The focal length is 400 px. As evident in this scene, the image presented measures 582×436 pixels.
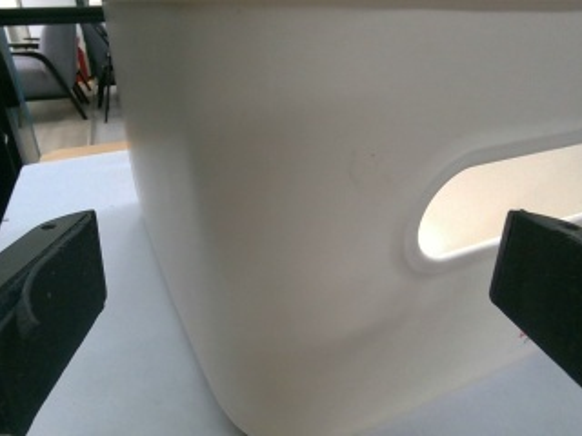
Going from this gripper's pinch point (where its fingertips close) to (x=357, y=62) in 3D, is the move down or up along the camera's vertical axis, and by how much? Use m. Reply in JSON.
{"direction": "up", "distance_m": 0.040}

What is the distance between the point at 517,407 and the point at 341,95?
0.545 feet

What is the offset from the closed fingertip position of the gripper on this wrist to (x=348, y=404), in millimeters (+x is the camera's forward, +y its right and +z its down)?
(37, 22, 63)

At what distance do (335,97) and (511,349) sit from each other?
16.5 cm

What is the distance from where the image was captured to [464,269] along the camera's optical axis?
4.89 inches

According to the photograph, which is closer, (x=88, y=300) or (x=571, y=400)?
(x=88, y=300)

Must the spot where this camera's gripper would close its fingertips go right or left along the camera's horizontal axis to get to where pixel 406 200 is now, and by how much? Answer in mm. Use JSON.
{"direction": "right", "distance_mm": 30}

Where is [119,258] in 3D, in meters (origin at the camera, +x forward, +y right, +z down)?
(0.261, -0.118, 0.028)

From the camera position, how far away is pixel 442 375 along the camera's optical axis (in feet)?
0.568

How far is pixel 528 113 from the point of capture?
0.361ft

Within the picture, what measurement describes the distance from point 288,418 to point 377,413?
43 mm

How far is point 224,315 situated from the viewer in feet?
0.393

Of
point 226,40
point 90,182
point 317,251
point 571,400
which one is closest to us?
point 226,40

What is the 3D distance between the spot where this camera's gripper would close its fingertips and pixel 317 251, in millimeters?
13

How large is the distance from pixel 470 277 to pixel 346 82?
78mm

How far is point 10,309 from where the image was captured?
57 millimetres

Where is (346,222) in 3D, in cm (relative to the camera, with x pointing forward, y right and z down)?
(10.3, 1.4, 0.1)

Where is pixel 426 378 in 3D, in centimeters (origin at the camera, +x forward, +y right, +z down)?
(16.8, 5.5, 6.6)

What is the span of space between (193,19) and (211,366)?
0.122 meters

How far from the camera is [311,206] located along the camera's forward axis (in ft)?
0.317

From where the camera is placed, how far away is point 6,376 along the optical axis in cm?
5.5

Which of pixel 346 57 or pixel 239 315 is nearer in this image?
pixel 346 57

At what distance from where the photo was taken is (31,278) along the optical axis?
6.3 cm

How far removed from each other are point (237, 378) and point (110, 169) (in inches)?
12.11

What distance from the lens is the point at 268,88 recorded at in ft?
0.269

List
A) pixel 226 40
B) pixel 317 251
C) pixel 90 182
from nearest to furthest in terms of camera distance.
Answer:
pixel 226 40 < pixel 317 251 < pixel 90 182

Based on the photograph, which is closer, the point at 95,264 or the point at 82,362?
the point at 95,264
